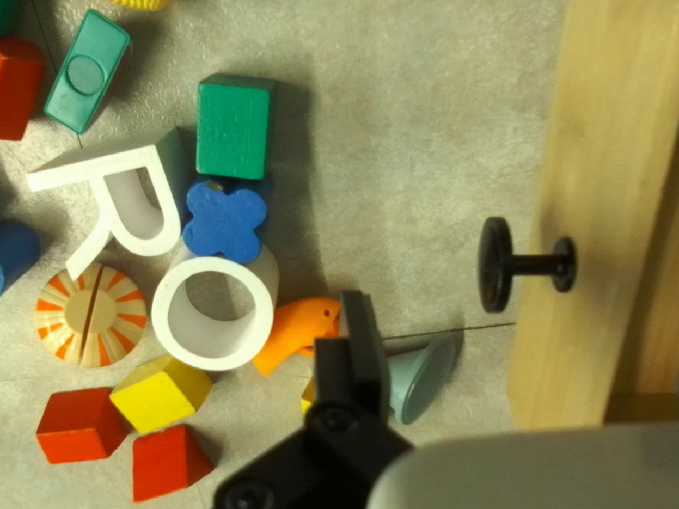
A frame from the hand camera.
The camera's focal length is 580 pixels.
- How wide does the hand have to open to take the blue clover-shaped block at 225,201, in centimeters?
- roughly 3.5 centimeters
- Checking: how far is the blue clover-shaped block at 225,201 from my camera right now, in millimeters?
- Its depth is about 265 millimeters.
